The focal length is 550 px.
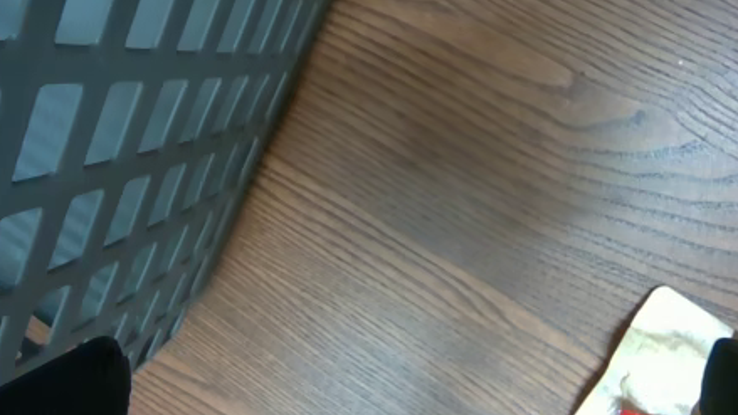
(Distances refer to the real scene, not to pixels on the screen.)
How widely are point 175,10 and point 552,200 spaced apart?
0.20 m

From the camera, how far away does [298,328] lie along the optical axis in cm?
35.0

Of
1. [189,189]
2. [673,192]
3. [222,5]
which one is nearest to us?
[222,5]

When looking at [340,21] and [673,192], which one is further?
[340,21]

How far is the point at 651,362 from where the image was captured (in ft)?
0.88

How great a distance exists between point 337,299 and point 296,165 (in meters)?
0.09

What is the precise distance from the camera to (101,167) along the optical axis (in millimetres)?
174

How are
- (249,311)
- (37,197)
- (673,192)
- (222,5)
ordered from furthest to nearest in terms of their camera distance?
(249,311) > (673,192) > (222,5) > (37,197)

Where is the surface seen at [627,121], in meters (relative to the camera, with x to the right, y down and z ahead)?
(0.131, -0.043, 0.264)

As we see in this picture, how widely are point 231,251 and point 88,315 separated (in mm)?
141

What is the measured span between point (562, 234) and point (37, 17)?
247mm

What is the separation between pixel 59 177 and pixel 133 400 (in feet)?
0.98

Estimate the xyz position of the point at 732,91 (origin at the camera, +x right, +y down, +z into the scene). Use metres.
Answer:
(0.175, -0.056, 0.247)

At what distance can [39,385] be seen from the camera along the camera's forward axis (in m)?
0.08

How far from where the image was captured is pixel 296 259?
34.1 centimetres

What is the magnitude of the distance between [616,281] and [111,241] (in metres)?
0.24

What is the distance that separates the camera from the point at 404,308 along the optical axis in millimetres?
324

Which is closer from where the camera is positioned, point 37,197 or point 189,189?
point 37,197

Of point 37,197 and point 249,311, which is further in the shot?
point 249,311

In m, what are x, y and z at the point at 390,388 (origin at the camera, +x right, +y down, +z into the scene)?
(0.014, 0.110, 0.338)

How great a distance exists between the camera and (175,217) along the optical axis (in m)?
0.24

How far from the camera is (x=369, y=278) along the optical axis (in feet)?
1.07

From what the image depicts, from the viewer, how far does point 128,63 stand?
16.0cm
